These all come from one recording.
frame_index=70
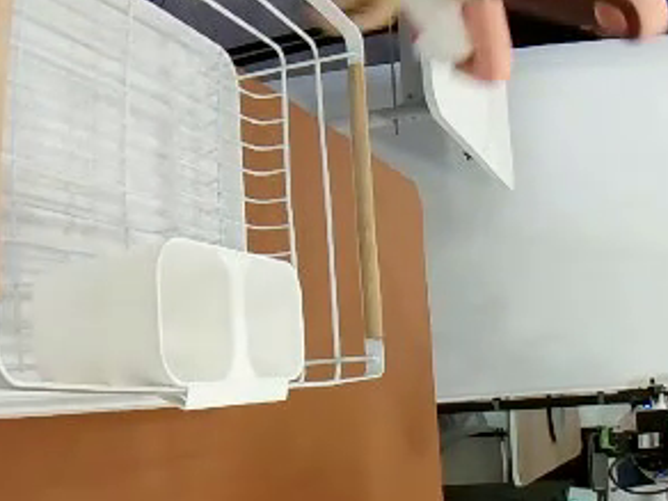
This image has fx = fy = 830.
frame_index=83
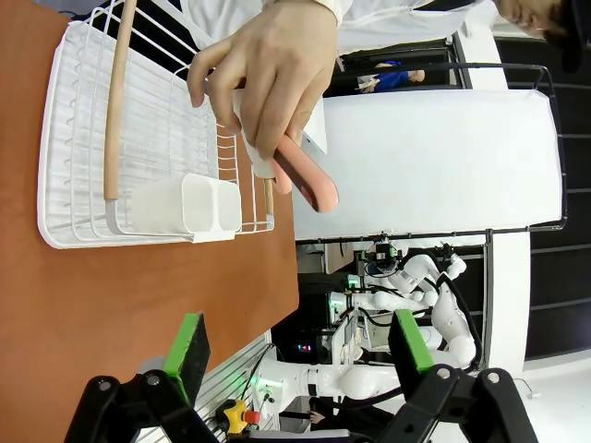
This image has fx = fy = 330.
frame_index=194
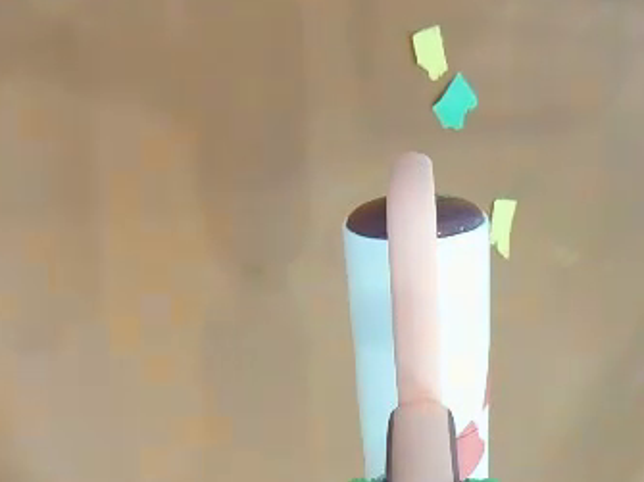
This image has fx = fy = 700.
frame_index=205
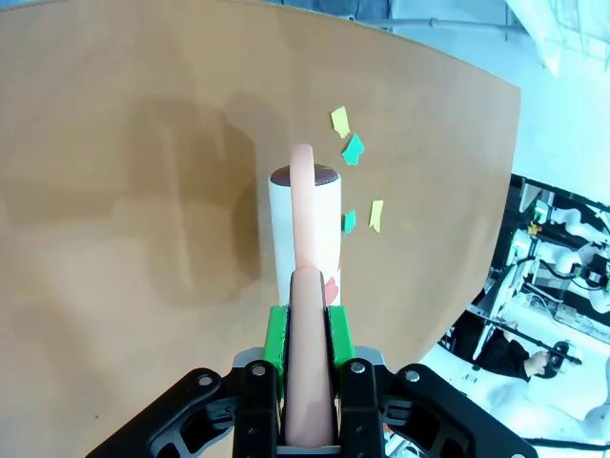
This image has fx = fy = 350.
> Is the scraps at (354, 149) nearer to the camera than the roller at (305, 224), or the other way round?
Of the scraps at (354, 149) and the roller at (305, 224), the one nearer the lens is the roller.
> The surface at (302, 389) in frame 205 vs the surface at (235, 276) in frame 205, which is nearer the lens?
From the camera's viewpoint, the closer of the surface at (302, 389) in frame 205 and the surface at (235, 276) in frame 205 is the surface at (302, 389) in frame 205.
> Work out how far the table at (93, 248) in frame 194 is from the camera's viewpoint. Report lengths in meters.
The estimated depth of the table at (93, 248) in frame 194 from the camera is 0.262m.
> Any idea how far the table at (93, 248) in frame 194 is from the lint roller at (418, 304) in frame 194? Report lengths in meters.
distance from the table at (93, 248) in frame 194 to the lint roller at (418, 304) in frame 194 is roughly 0.151m
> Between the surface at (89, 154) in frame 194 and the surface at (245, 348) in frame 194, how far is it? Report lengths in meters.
As the crow flies, the surface at (245, 348) in frame 194 to the surface at (89, 154) in frame 194 is 0.116m.
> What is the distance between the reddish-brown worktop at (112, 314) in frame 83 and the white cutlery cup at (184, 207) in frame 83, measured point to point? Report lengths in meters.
Straight-line distance, the reddish-brown worktop at (112, 314) in frame 83 to the white cutlery cup at (184, 207) in frame 83: 0.196m.
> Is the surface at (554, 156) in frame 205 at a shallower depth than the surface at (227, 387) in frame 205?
No.
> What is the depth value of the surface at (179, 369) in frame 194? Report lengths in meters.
The range from the camera to the surface at (179, 369) in frame 194 is 0.298m.
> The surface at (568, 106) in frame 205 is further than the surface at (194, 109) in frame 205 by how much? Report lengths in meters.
The range offset of the surface at (568, 106) in frame 205 beyond the surface at (194, 109) in frame 205 is 0.836m.
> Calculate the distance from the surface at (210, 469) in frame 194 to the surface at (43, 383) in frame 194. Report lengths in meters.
The segment joining the surface at (210, 469) in frame 194 and the surface at (43, 383) in frame 194 has a length of 0.100m.
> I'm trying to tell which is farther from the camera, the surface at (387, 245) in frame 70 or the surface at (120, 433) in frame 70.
Of the surface at (387, 245) in frame 70 and the surface at (120, 433) in frame 70, the one farther from the camera is the surface at (387, 245) in frame 70.
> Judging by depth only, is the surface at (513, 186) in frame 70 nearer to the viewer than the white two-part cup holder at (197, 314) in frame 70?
No.
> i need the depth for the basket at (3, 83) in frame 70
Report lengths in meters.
The basket at (3, 83) in frame 70 lies at roughly 0.318m from the camera.
